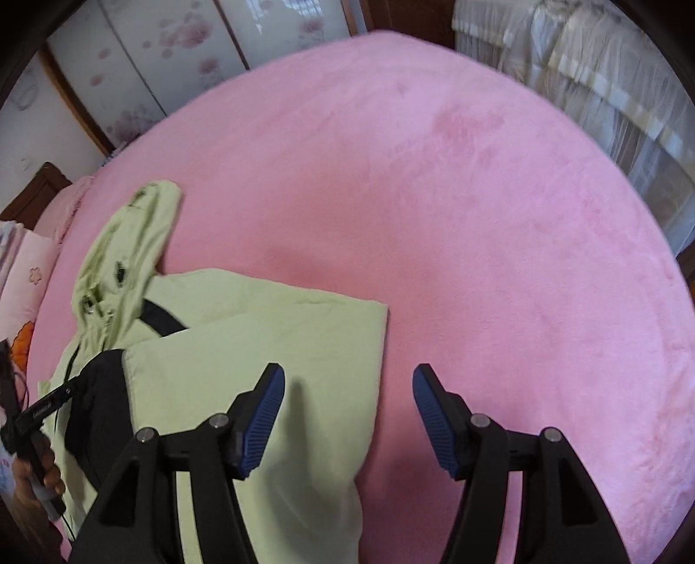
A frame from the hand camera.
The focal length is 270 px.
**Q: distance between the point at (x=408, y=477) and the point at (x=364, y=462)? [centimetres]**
Looks like 2.7 cm.

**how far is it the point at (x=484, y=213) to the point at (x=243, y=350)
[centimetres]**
Close to 21.0 cm.

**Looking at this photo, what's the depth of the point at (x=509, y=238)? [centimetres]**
That's 16.8 cm.

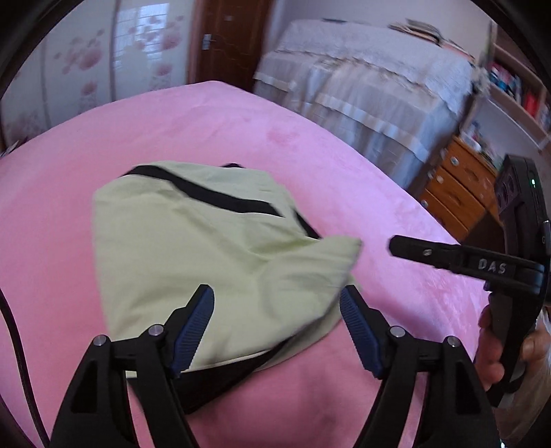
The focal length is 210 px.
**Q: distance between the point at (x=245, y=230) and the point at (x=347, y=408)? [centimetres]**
Looks like 27.4 cm.

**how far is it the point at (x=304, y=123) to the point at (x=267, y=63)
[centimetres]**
Close to 134.2 cm.

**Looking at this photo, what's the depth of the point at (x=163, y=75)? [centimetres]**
That's 130.5 cm.

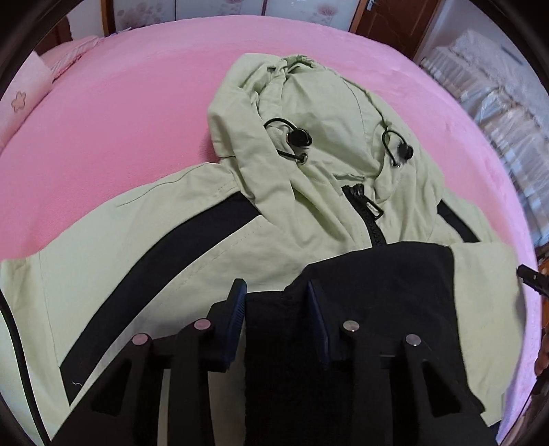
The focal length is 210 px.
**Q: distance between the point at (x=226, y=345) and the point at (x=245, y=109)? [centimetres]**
Looks like 15.3 cm.

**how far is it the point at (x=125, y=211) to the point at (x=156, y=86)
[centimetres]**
Close to 22.8 cm.

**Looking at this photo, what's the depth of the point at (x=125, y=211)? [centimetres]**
That's 12.3 cm.

